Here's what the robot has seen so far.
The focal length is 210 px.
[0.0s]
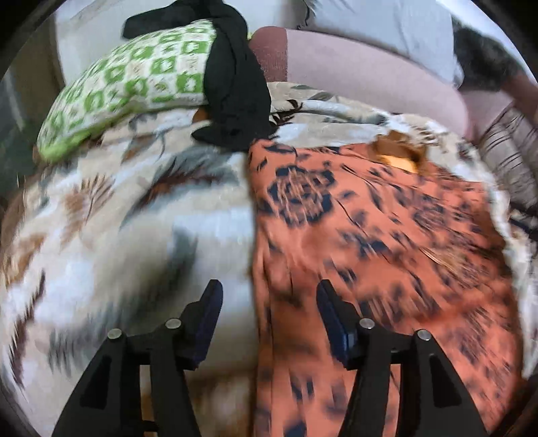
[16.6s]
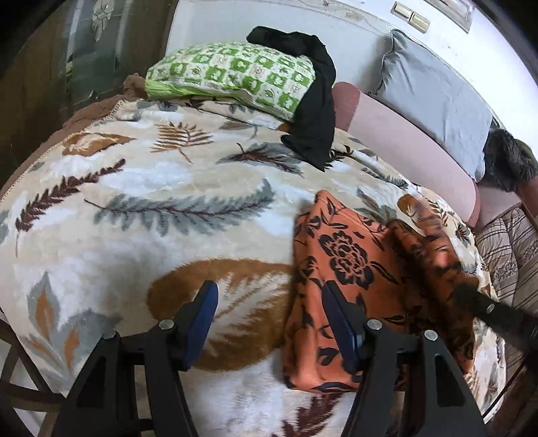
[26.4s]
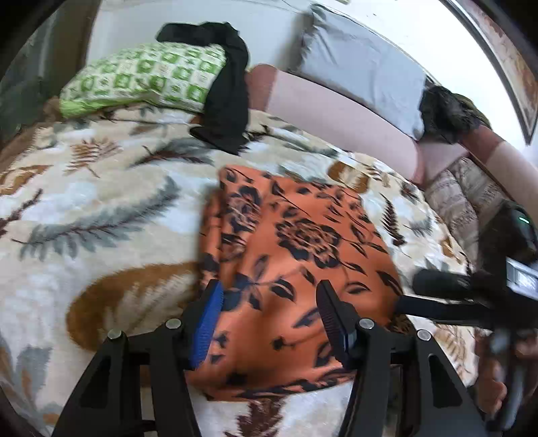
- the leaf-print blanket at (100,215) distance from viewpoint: 0.18m
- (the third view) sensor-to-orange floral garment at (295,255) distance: 0.18m
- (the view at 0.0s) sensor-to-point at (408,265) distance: 0.15m
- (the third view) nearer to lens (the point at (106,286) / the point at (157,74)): The point at (106,286)
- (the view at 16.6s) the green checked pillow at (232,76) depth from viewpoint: 0.37m
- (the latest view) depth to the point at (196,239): 0.22m
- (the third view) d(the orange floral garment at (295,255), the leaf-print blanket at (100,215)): 0.22m
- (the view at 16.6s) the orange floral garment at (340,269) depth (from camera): 0.21m
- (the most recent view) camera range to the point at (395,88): 0.56m
